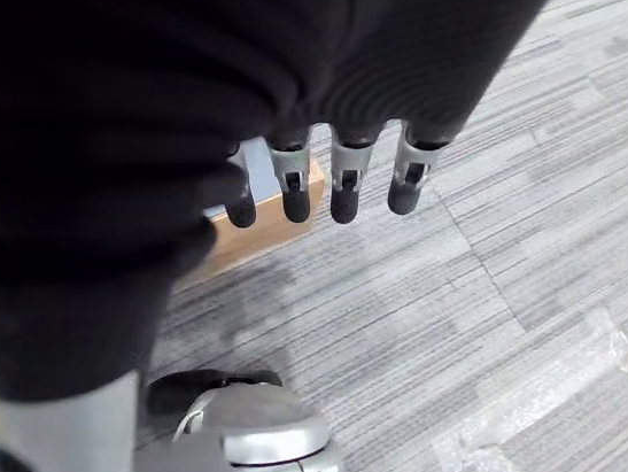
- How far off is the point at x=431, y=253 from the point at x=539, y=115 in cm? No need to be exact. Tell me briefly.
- roughly 35 cm
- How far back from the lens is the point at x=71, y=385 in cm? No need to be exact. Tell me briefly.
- That's 8 cm.
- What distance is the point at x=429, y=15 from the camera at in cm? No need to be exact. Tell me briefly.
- Close to 7 cm.
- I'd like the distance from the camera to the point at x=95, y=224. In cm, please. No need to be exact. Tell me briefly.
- 5 cm from the camera.
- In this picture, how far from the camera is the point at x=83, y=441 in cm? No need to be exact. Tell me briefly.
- It's about 9 cm away.
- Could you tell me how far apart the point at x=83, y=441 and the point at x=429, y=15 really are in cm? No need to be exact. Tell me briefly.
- Estimated: 13 cm.
